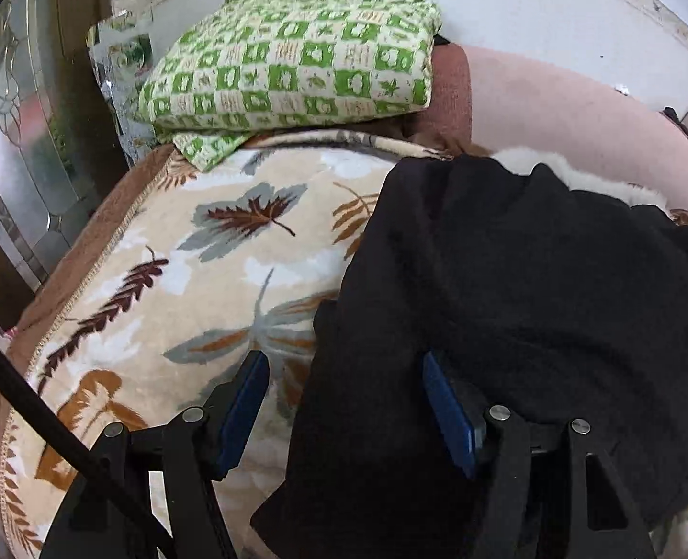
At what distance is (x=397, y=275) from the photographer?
0.14 metres

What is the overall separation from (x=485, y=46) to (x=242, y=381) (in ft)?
2.54

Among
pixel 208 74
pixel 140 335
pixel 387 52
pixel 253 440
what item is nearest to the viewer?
pixel 253 440

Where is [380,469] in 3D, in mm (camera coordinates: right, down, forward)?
(13, 69, 90)

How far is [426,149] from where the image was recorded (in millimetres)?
381

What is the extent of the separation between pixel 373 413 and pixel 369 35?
0.39 m

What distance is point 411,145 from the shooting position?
1.244 ft

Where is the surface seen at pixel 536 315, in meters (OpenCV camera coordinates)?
(0.084, 0.016, 0.108)

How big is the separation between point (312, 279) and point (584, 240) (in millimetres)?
210

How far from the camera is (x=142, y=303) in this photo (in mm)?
250

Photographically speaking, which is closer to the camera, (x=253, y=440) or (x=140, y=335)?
(x=253, y=440)

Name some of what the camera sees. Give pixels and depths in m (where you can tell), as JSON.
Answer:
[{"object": "folded green-and-white checked cloth", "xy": [291, 59], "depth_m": 0.299}, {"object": "patterned glass door", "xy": [18, 150]}, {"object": "large black garment", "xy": [516, 303], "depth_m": 0.114}, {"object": "cream leaf-print blanket", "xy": [167, 265], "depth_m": 0.288}]

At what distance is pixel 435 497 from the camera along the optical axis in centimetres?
7.9

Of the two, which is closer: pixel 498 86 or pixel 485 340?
pixel 485 340

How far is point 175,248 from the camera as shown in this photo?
1.007 feet

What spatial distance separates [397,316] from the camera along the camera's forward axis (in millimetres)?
128

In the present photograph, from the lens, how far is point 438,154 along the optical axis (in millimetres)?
383

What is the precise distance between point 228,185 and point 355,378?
1.181 ft
